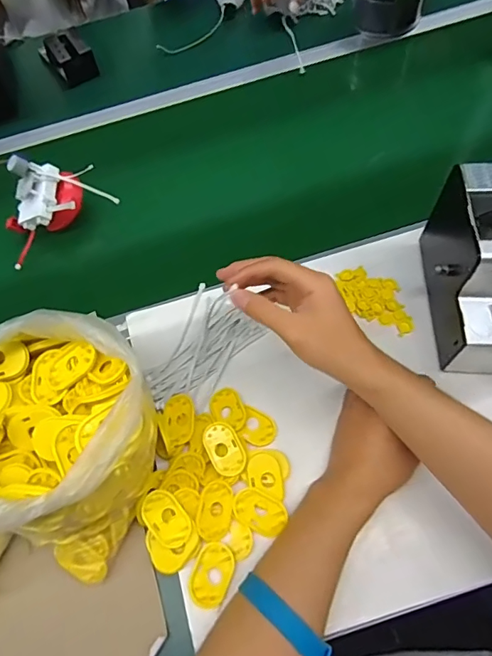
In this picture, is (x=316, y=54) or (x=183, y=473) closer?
(x=183, y=473)

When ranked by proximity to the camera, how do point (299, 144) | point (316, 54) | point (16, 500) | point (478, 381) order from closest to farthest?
point (16, 500), point (478, 381), point (316, 54), point (299, 144)

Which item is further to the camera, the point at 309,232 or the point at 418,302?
the point at 309,232

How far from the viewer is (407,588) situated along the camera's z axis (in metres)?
0.448

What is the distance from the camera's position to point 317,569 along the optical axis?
16.87 inches

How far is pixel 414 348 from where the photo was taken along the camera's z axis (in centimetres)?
56.0

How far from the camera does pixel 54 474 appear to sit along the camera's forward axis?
35.5 cm

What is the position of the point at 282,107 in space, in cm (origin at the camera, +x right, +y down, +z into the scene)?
(7.8, -50.0, 99.0)

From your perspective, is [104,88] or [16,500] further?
[104,88]

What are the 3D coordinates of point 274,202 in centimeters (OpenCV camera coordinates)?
(6.3, -31.4, 110.0)

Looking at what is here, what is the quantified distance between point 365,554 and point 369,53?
0.880 metres

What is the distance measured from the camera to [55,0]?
0.974 m

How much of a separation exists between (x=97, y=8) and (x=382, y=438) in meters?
1.227

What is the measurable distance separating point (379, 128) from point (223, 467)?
816 mm

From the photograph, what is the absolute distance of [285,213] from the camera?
1.108 m

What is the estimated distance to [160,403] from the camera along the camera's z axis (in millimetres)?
519

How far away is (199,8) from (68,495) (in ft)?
3.775

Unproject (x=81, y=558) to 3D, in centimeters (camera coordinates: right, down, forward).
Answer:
(-16.3, 22.1, 44.4)

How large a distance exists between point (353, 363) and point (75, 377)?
24.7 cm

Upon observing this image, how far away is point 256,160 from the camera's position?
105.2 centimetres

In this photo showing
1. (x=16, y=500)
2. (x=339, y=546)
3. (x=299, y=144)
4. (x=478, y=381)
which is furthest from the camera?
(x=299, y=144)

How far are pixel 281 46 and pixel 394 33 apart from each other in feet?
0.789

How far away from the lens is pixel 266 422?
51.6 cm
